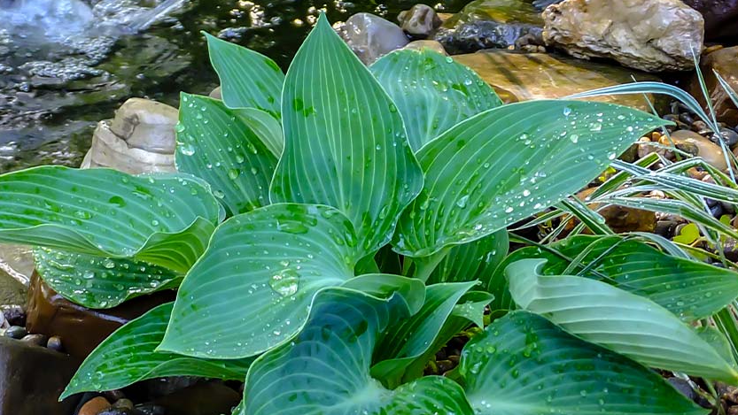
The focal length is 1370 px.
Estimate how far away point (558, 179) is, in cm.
112.9
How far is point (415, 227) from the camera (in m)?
1.170
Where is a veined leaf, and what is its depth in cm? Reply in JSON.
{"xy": [88, 214], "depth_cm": 114.4}
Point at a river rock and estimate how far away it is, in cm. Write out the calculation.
Location: (549, 75)
Opposite edges: (454, 57), (657, 79)
Size in the image = sqrt((657 - 454)^2 + (79 - 57)^2) = 204 px
True size: about 27.4 cm
Depth = focal length * true size / size in the image = 1370 * 27.4 / 204 = 184.0 cm
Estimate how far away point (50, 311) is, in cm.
132.3
